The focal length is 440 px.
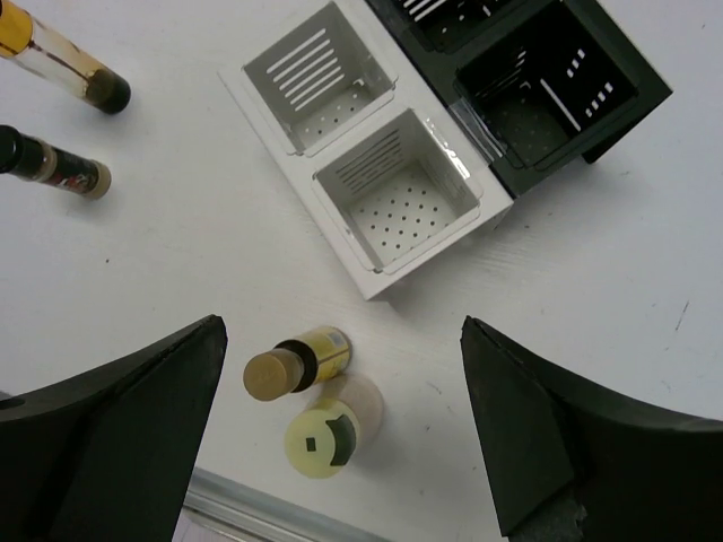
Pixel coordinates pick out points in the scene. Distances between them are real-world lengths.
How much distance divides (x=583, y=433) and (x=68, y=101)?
1.891 ft

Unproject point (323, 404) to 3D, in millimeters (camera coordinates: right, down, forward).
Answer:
(-27, 90, 313)

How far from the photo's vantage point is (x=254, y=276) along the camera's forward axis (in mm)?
424

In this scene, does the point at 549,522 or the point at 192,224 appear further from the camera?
the point at 192,224

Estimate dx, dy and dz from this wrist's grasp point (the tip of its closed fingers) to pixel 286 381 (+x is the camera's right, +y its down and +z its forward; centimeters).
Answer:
(-3.8, 4.4, 10.8)

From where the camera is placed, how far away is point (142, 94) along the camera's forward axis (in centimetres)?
45.6

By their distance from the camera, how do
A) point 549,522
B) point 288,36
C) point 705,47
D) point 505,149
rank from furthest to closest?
point 705,47, point 288,36, point 505,149, point 549,522

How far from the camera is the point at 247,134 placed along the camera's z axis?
434 mm

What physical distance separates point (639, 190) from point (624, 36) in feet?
0.512

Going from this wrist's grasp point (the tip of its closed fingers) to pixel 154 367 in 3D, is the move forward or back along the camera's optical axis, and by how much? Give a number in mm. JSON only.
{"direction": "back", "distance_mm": 51}

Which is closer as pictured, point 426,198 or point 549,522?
point 549,522

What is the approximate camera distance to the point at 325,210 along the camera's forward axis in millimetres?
280

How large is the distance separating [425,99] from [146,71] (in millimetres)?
338

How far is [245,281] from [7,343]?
0.920 ft

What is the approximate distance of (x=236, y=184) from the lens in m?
0.433

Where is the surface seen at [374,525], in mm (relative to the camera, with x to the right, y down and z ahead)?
(11, 221, 392)

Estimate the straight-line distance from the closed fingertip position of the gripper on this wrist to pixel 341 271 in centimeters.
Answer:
26.2

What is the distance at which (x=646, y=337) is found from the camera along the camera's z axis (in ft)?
1.191

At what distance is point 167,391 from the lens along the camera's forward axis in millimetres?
105

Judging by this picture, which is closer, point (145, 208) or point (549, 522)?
point (549, 522)

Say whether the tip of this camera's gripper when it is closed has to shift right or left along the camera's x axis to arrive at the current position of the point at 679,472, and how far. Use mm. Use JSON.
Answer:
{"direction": "right", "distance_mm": 43}

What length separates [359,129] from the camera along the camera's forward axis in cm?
27.9

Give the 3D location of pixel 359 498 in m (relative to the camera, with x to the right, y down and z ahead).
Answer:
(-0.002, 0.198, 0.396)

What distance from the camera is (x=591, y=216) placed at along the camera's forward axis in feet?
1.232

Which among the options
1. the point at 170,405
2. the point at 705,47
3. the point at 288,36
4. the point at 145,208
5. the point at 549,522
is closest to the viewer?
the point at 549,522

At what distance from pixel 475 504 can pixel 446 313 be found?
0.166 m

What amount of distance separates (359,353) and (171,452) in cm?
30.0
